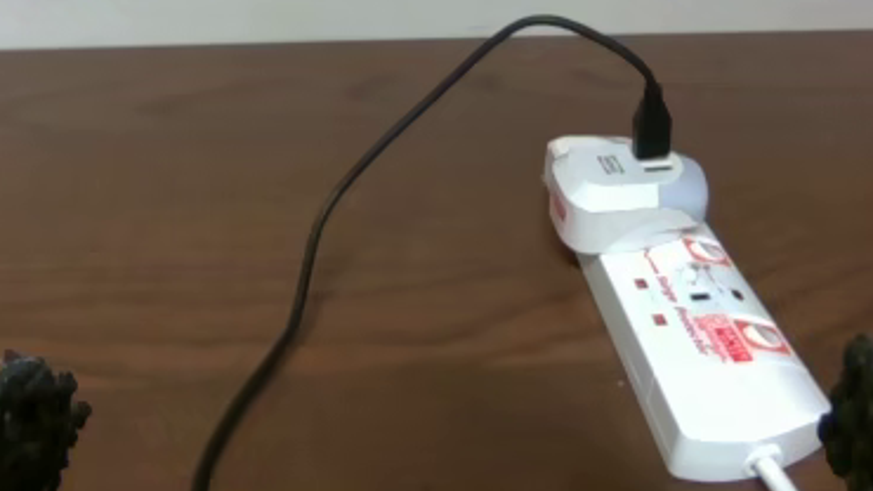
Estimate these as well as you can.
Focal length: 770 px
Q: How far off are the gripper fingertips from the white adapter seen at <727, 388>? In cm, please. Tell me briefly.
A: Distance is 22.2 centimeters.
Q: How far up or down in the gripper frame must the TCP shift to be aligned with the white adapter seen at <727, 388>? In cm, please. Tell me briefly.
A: It's 12.7 centimeters down in the gripper's frame.
